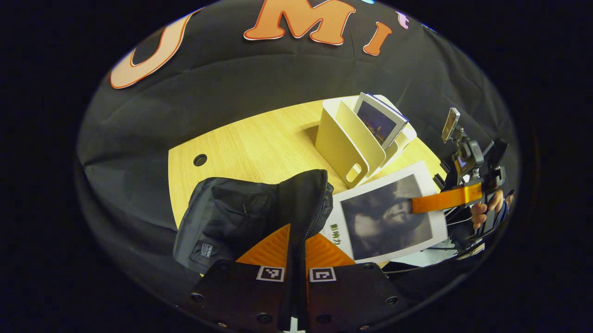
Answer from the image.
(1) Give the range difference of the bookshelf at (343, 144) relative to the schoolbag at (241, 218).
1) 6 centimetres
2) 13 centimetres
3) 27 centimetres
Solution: 1
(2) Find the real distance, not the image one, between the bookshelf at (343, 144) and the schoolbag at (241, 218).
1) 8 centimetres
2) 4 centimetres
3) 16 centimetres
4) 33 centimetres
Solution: 4
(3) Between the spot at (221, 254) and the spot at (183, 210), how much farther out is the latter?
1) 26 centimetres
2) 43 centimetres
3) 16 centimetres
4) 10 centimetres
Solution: 4
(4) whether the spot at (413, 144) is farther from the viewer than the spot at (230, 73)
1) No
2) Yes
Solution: 2
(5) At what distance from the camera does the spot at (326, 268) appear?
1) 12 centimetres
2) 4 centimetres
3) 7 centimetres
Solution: 3
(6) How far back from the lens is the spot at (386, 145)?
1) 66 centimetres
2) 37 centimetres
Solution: 2
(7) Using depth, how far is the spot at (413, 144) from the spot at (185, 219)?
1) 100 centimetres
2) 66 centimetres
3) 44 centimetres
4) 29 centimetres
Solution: 1
